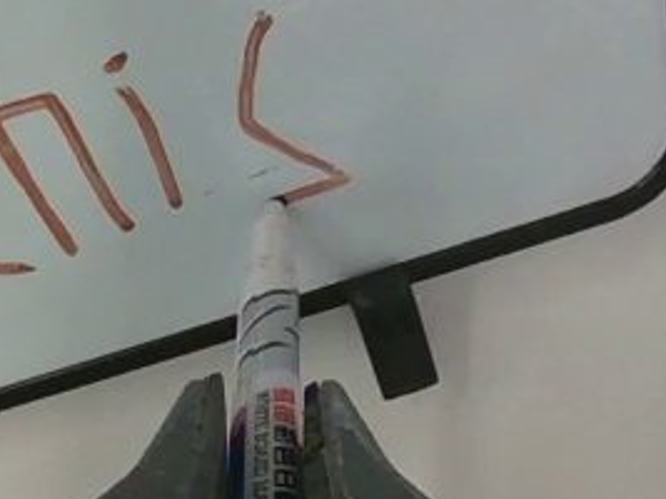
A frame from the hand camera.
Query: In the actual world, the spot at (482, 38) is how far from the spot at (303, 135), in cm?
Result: 4.1
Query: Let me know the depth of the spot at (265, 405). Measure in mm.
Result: 137
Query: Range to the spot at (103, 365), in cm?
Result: 23.8
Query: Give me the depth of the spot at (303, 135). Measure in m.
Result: 0.226
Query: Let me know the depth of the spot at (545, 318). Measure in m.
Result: 0.264
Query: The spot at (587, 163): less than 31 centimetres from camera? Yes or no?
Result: Yes.
